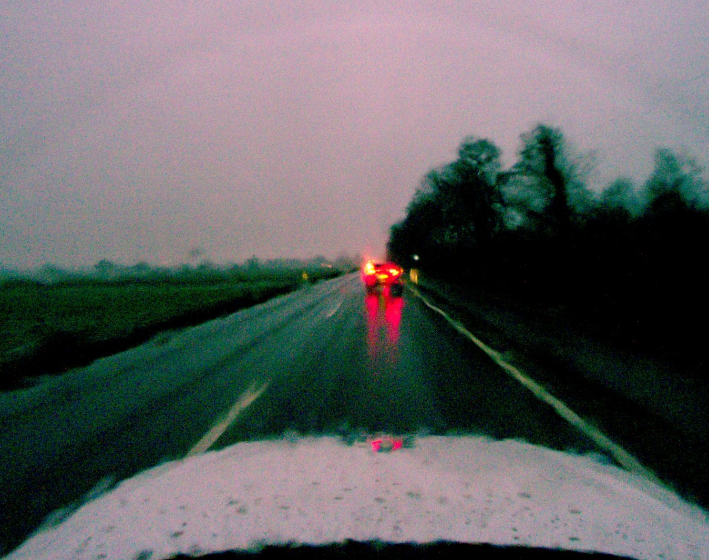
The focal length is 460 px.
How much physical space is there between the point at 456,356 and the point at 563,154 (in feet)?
84.3

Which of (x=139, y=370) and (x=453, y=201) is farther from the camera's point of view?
(x=453, y=201)

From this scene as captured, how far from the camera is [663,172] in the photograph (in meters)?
43.9

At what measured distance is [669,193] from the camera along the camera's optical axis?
43223 mm

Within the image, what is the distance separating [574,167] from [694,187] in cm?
2281

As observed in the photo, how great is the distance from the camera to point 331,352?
802cm

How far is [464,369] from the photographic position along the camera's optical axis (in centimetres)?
664

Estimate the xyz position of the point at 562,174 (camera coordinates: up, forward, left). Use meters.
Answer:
(7.09, 30.70, -14.28)

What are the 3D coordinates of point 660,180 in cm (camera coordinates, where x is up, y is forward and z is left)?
(966, 4379, -3012)

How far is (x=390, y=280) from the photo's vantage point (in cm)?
2307

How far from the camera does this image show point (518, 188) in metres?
31.1

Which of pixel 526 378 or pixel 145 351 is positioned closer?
pixel 526 378

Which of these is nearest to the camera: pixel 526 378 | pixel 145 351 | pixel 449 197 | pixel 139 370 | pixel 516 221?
pixel 526 378

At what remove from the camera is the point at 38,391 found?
700cm

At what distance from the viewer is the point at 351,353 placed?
7997 mm

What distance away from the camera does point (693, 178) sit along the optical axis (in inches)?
1645

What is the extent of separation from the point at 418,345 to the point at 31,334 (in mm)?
19776

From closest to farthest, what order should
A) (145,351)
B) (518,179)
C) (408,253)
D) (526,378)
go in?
1. (526,378)
2. (145,351)
3. (518,179)
4. (408,253)

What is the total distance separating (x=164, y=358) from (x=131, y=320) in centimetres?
1874

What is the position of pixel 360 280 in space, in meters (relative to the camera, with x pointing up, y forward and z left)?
(-0.03, 23.18, -0.35)

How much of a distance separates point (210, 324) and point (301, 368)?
7285mm

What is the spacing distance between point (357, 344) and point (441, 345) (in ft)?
5.13

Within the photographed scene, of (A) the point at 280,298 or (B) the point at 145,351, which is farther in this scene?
(A) the point at 280,298
